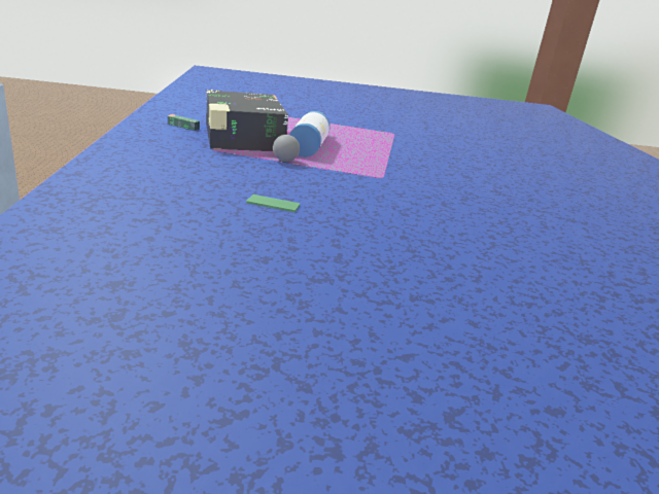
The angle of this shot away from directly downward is 64 degrees.
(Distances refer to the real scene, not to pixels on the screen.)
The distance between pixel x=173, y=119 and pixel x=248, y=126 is 18 cm.
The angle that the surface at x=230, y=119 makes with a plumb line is 0 degrees.
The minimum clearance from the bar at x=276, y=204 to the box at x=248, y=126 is 21 cm.
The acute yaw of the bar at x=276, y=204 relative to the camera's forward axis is 81 degrees.
